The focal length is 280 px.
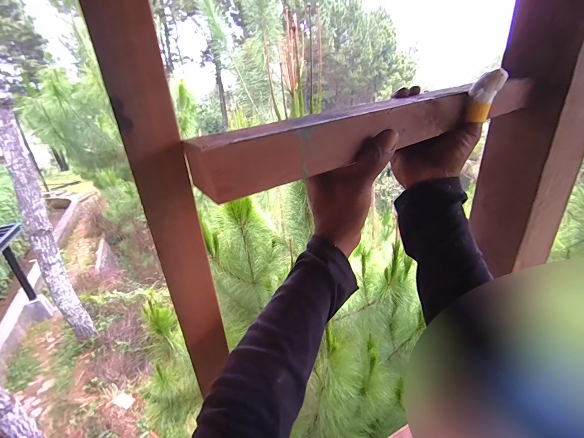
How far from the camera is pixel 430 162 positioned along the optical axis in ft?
1.097

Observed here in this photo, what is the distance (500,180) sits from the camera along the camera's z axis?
1.609ft

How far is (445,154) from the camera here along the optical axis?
0.328 meters

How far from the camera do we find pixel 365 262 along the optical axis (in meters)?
1.688

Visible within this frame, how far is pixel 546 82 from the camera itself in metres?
0.356

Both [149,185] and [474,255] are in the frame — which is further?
[474,255]

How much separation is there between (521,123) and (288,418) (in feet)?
1.667

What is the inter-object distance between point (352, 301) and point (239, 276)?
78.9 cm

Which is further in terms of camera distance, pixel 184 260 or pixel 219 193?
pixel 184 260

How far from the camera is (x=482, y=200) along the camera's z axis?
53.0 centimetres

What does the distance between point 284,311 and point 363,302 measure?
170.1cm

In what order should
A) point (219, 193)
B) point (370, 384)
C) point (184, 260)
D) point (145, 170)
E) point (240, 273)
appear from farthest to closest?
1. point (240, 273)
2. point (370, 384)
3. point (184, 260)
4. point (145, 170)
5. point (219, 193)

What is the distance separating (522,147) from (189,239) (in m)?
0.512

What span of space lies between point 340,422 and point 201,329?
1.383 meters

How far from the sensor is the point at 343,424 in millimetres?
1339

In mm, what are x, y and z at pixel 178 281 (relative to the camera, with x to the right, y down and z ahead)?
(-114, 62, 278)

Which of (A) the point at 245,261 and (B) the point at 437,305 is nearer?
(B) the point at 437,305

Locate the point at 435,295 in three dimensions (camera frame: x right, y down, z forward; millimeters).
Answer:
(197, 105, 379)

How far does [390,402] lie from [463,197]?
1377 millimetres

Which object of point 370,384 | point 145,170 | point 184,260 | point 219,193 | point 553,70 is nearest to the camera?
point 219,193

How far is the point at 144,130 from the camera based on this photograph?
0.717ft

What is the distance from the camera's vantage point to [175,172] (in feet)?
0.782

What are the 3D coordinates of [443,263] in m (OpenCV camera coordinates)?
(0.202, 0.060, 0.370)
